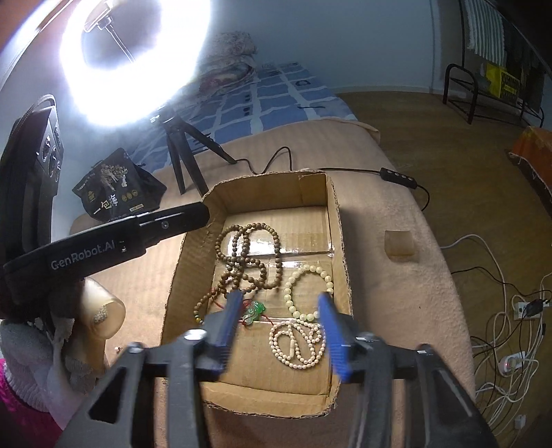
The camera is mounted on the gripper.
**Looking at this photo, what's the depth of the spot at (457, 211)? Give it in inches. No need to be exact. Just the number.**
23

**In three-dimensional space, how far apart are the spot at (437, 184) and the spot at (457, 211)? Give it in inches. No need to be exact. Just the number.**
6

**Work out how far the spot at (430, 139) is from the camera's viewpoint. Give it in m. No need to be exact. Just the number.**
0.82

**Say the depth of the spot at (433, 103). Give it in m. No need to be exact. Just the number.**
1.02

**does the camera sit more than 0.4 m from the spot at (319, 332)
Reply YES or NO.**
NO

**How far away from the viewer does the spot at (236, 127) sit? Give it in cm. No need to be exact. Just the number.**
55

